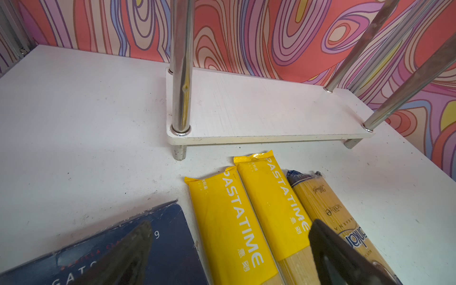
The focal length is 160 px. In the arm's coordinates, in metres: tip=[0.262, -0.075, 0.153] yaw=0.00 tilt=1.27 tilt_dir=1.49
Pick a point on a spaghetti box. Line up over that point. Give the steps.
Spaghetti box: pixel (173, 266)
Going straight down, the gripper lands at: (204, 262)
Error right in the picture ≈ -0.027 m
Error up in the picture ≈ -0.003 m
Picture right, in the arm's axes = (cos(yaw), sin(yaw)) = (cos(0.00), sin(0.00)) = (1.000, 0.000)
Picture up, in the arm's axes = (-sin(yaw), cos(yaw)) = (0.000, 1.000)
Move = error right × picture right + error up × picture up = -0.027 × (1.000, 0.000) + (-0.003) × (0.000, 1.000) = (-0.027, -0.003) m
New position = tip + move = (0.262, -0.075) + (-0.027, -0.003) = (0.235, -0.078) m
Distance to move = √((-0.027)² + (-0.003)²) = 0.027 m
Lined up already (within 0.02 m)? 0.027 ≥ 0.02, so no
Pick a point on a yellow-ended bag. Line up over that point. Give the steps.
Yellow-ended bag: pixel (239, 257)
Going straight down, the gripper lands at: (204, 262)
Error right in the picture ≈ 0.047 m
Error up in the picture ≈ 0.013 m
Picture right, in the arm's axes = (cos(yaw), sin(yaw)) = (cos(0.00), sin(0.00)) = (1.000, 0.000)
Picture up, in the arm's axes = (-sin(yaw), cos(yaw)) = (0.000, 1.000)
Move = error right × picture right + error up × picture up = 0.047 × (1.000, 0.000) + 0.013 × (0.000, 1.000) = (0.047, 0.013) m
New position = tip + move = (0.262, -0.075) + (0.047, 0.013) = (0.309, -0.062) m
Distance to move = √(0.047² + 0.013²) = 0.049 m
Lined up already (within 0.02 m)? 0.049 ≥ 0.02, so no
